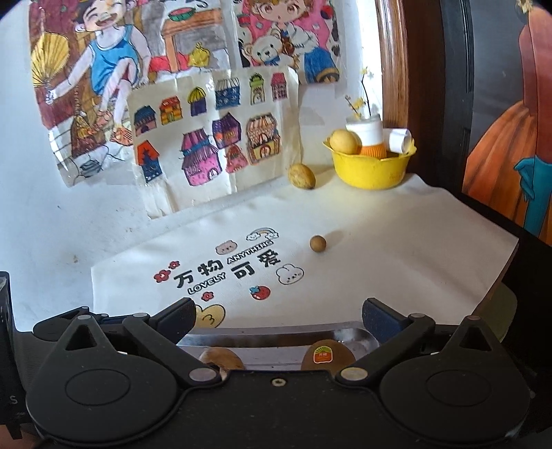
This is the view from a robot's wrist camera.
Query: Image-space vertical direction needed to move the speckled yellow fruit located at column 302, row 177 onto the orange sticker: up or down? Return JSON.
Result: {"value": "down"}
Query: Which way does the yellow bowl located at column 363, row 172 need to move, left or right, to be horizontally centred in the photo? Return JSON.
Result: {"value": "left"}
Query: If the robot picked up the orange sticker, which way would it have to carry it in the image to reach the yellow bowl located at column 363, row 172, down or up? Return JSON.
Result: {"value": "up"}
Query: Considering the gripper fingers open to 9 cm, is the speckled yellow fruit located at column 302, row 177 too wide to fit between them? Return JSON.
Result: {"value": false}
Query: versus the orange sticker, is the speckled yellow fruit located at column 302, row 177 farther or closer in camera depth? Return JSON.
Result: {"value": "farther"}
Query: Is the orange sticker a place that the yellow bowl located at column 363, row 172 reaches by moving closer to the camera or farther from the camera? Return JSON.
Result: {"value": "closer"}
